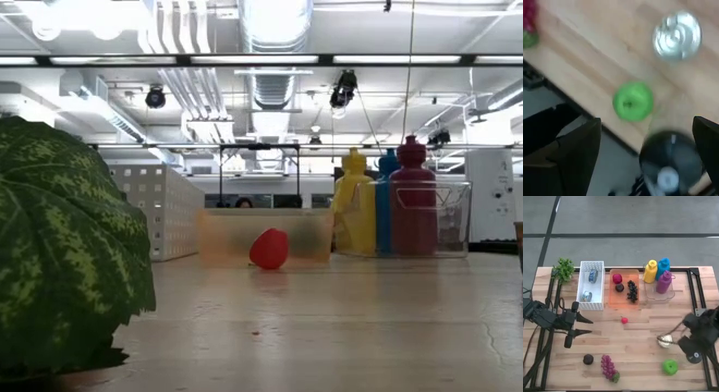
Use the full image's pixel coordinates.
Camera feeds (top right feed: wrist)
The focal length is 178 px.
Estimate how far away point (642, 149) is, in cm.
19.5
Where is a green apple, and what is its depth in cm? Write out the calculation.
Pixel: (633, 101)
Opposite edges: (612, 101), (653, 101)
Size in the image = 653 - 612 = 41 px
True size: about 7.7 cm
Distance = focal length * true size / size in the image = 178 * 7.7 / 41 = 33.4 cm
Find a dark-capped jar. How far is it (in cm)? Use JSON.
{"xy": [670, 161], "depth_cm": 17.6}
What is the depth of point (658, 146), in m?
0.183
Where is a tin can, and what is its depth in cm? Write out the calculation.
Pixel: (677, 35)
Opposite edges: (653, 46), (700, 28)
Size in the image = sqrt((700 - 653)^2 + (46 - 28)^2) = 50 px
True size: about 8.1 cm
Distance = focal length * true size / size in the image = 178 * 8.1 / 50 = 28.8 cm
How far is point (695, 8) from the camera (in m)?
0.316
